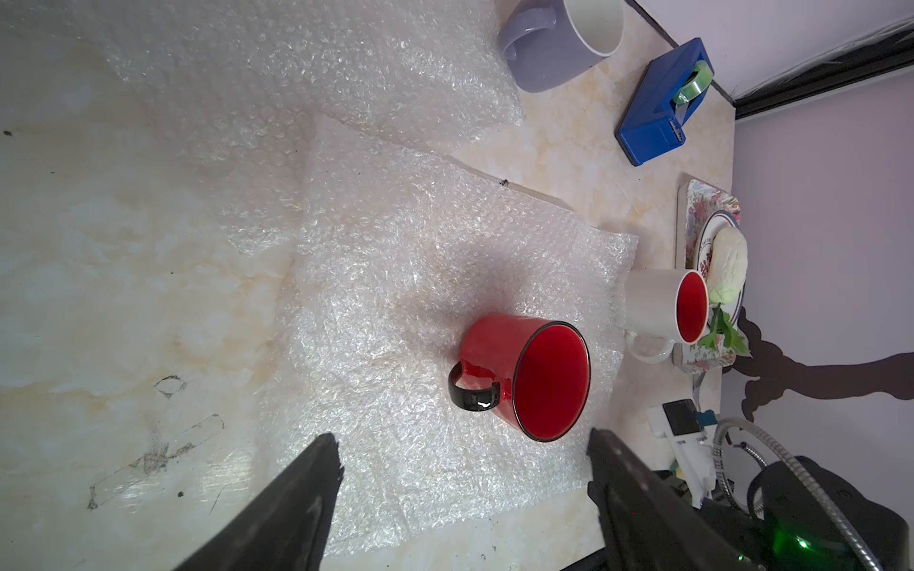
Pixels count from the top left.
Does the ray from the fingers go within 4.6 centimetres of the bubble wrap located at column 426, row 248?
Yes.
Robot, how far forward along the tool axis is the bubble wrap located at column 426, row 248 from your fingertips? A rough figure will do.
20 centimetres.
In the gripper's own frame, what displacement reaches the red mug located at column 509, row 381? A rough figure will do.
4 centimetres to the right, then 8 centimetres down, then 11 centimetres forward.
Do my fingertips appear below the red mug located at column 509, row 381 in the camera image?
Yes.
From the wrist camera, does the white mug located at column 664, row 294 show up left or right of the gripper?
Right.
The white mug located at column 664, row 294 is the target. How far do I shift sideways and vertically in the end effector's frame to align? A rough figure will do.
24 centimetres to the right, then 10 centimetres down.
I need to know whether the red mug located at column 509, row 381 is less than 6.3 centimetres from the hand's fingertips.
No.
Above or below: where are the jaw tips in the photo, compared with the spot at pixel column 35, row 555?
Above.
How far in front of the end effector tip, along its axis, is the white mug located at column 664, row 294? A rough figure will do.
26 centimetres.
